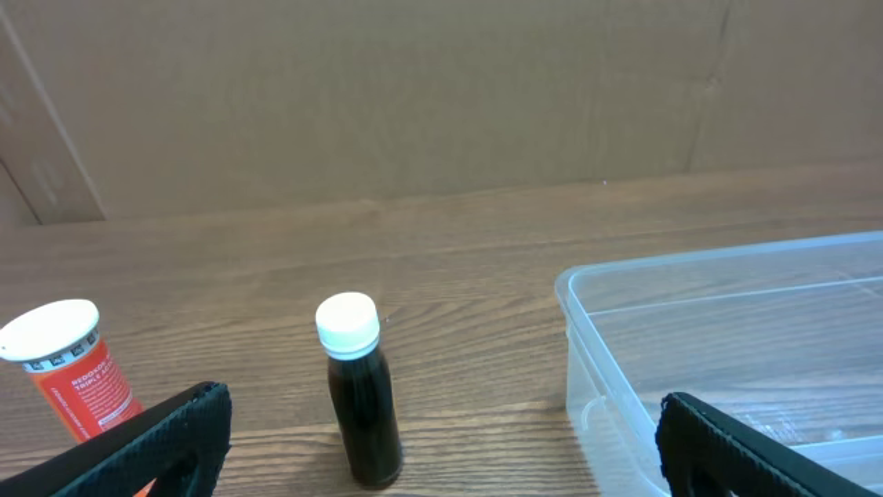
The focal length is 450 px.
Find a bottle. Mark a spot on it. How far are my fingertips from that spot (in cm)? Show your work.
Where the fingertips would meet: at (438, 408), depth ≈ 9.5 cm
Bottle: at (348, 323), depth ≈ 20.9 cm
Ahead = object depth - fingertip depth = 20.9 - 9.5 = 11.4 cm
Right of the fingertips ≈ -4.3 cm
Down from the fingertips ≈ 0.1 cm
Straight-line distance = √(ahead² + right² + down²) = √(11.4² + (-4.3)² + 0.1²) = 12.2 cm
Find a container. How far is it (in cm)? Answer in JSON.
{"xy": [740, 325], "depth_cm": 27.9}
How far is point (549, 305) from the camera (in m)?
0.392
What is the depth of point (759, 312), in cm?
27.5
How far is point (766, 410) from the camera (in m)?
0.283
